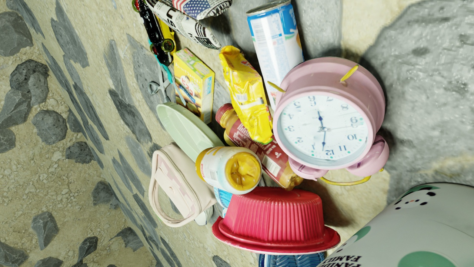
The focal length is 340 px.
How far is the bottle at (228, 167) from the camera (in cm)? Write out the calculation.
Edges: (195, 169), (261, 169)
Actual size ≈ 10.7 cm
Size in the image = 261 − 195 = 66 px
Distance from the camera = focal length × actual size / size in the image = 340 × 10.7 / 66 = 55.1 cm
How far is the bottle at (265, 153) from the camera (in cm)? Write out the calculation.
Edges: (216, 113), (300, 182)
Actual size ≈ 17.4 cm
Size in the image = √((300 − 216)² + (182 − 113)²) = 109 px
Distance from the camera = focal length × actual size / size in the image = 340 × 17.4 / 109 = 54.3 cm
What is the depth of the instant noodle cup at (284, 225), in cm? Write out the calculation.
Edges: (213, 233), (338, 234)
Actual size ≈ 19.2 cm
Size in the image = √((338 − 213)² + (234 − 233)²) = 125 px
Distance from the camera = focal length × actual size / size in the image = 340 × 19.2 / 125 = 52.2 cm
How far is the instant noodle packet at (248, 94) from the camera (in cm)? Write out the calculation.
Edges: (234, 46), (262, 144)
Actual size ≈ 14.2 cm
Size in the image = √((262 − 234)² + (144 − 46)²) = 102 px
Distance from the camera = focal length × actual size / size in the image = 340 × 14.2 / 102 = 47.3 cm
